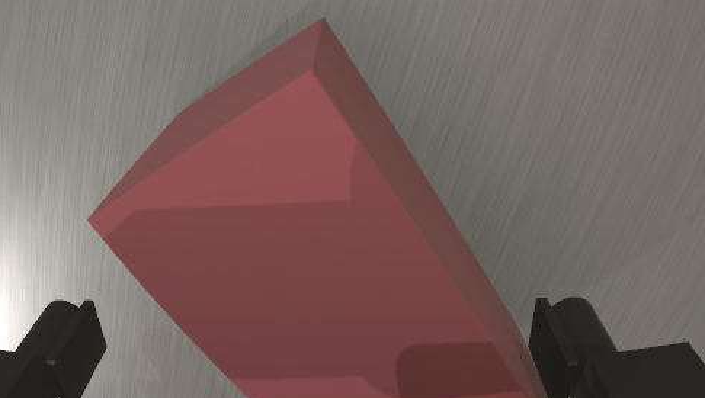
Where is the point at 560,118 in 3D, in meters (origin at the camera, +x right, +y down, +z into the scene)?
(0.049, -0.019, 0.130)

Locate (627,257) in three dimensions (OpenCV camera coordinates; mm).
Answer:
(75, 17, 147)

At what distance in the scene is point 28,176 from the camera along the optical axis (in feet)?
0.44

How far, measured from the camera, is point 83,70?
0.401ft

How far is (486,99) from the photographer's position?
12.8 cm

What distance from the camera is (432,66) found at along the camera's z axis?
12.4cm

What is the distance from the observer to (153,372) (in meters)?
0.16

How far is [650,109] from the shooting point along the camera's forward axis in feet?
0.42

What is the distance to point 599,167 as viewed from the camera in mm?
135

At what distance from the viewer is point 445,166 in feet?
0.44

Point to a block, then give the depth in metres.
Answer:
(317, 252), 0.081 metres
